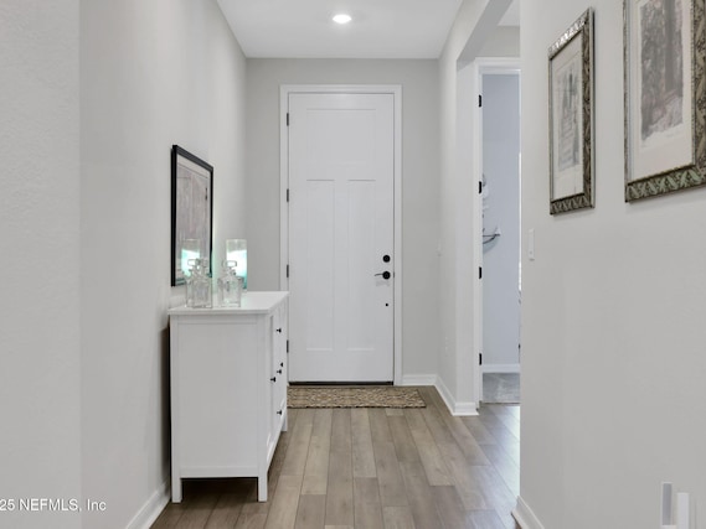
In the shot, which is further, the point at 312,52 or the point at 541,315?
the point at 312,52

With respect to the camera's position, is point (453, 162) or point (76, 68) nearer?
point (76, 68)

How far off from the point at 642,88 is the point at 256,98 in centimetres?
404

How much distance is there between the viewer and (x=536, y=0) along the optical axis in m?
2.30

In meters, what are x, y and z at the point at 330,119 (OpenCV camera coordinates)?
(-0.19, -1.23, 5.10)

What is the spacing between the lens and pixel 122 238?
226 cm

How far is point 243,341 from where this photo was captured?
270 centimetres

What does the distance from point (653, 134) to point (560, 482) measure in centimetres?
125

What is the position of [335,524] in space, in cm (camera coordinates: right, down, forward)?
(-7, 106, 246)

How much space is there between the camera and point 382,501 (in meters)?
2.69

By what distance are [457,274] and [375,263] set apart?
3.37ft

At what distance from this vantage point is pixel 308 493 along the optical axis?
2794 mm

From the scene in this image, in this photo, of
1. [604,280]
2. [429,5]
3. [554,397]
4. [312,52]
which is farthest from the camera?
[312,52]

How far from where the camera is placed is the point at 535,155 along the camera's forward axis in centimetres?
237

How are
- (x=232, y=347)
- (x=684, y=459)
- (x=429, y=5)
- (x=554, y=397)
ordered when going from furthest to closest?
(x=429, y=5) > (x=232, y=347) > (x=554, y=397) > (x=684, y=459)

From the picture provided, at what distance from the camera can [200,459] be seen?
2707 millimetres

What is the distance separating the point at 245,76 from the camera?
16.3ft

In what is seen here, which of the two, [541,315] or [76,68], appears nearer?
[76,68]

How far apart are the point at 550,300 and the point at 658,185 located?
87cm

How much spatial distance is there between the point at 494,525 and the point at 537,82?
1.78m

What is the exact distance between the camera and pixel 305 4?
13.0 ft

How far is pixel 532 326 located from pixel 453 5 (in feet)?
8.30

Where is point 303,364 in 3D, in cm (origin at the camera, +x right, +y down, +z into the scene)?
(-42, 85, 512)
